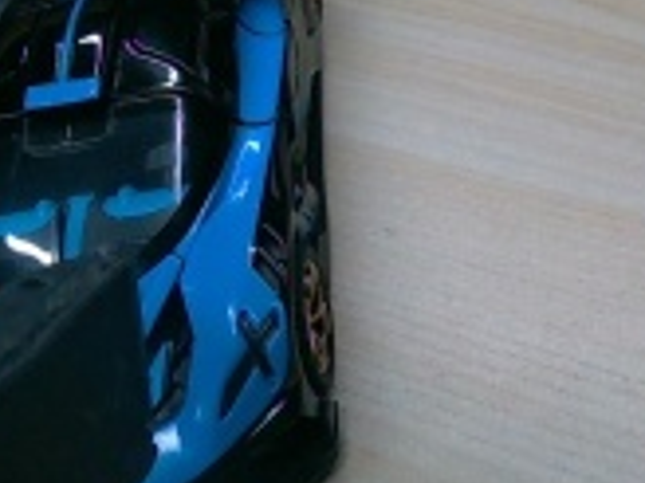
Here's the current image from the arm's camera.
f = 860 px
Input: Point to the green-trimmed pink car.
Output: I'd need a view that shows the green-trimmed pink car, and this one doesn't.
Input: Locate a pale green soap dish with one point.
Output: There isn't a pale green soap dish in this view.
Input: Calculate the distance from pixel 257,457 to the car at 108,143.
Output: around 52 millimetres
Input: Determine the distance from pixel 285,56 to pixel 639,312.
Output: around 72 millimetres
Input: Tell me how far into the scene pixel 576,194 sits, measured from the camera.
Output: around 146 millimetres
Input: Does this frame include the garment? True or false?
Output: false
